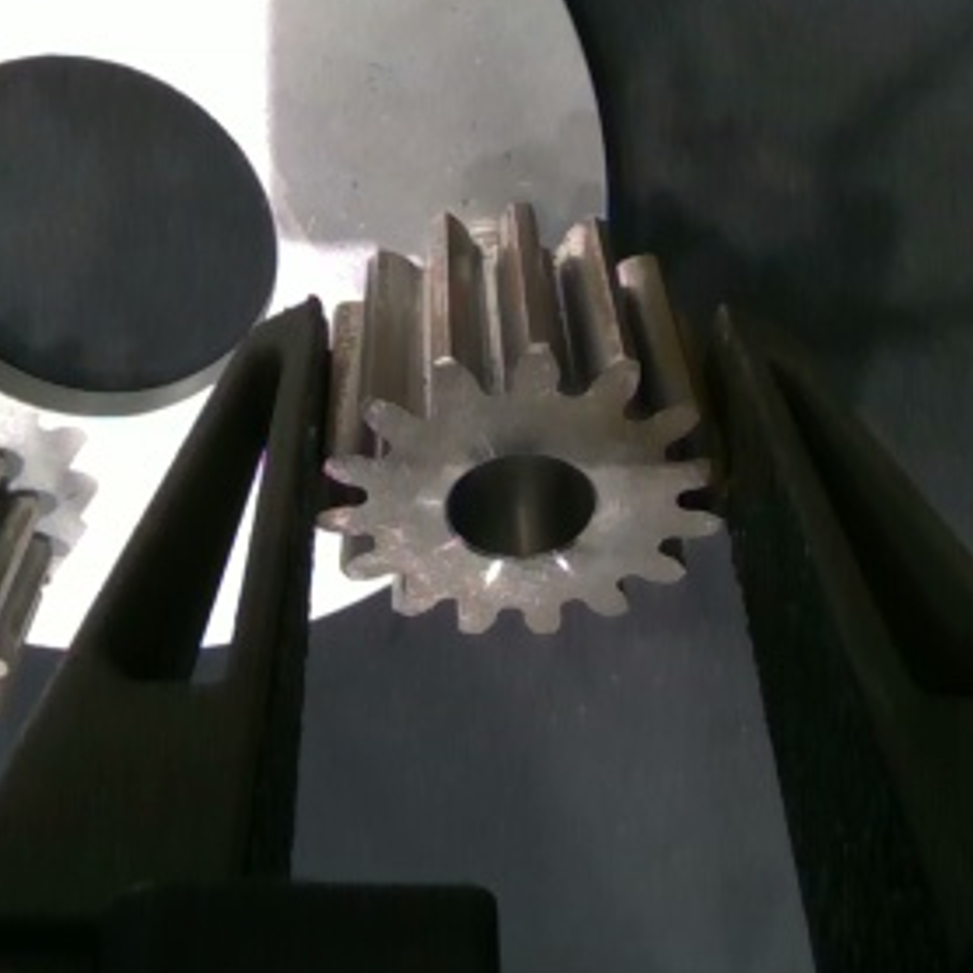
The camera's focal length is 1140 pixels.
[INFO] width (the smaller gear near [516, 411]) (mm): 35
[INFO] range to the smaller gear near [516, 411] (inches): 4.2
